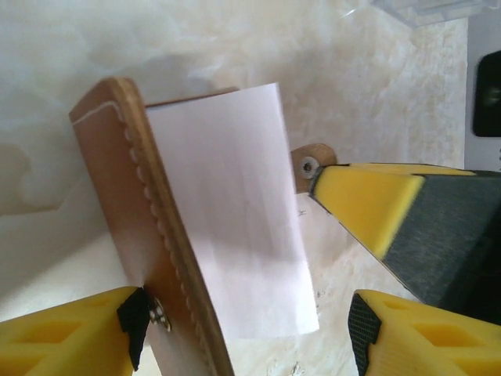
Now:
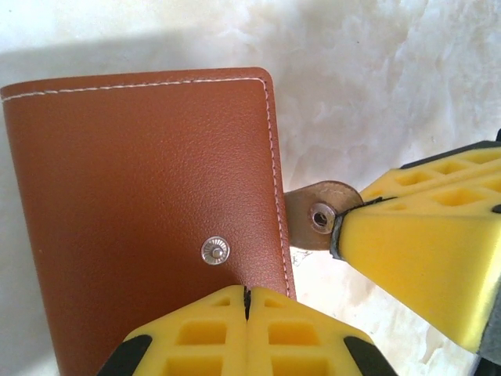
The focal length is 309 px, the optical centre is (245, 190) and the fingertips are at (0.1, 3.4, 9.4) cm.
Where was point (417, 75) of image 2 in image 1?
[390, 114]
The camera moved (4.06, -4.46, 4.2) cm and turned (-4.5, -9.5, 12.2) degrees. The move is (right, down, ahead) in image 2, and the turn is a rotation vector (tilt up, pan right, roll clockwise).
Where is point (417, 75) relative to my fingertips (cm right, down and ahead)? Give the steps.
Same point in image 1: (390, 114)
Lens distortion: small
With the camera's turn undone = (390, 114) rotated by (4.5, 9.5, -12.2) degrees = (438, 40)
Disparity in y = 40 − 75 = -35 px
Pixels from centre = 40 − 190 = -150 px
Depth = (focal length × move down − pixels from centre × move ahead) / disparity = (309 × (-4.46) − (-150) × 4.2) / (-35) = (-1378.14 − (-630)) / (-35) = -748.14 / (-35) = 21.4 cm
Right of the camera ≈ 12.1 cm
Down from the camera ≈ -8.1 cm
Offset = (right, down, depth) − fingertips = (12.1, -8.1, 21.4) − (0.1, 3.4, 9.4) = (12.0, -11.5, 12.0) cm
Between the fingers? no
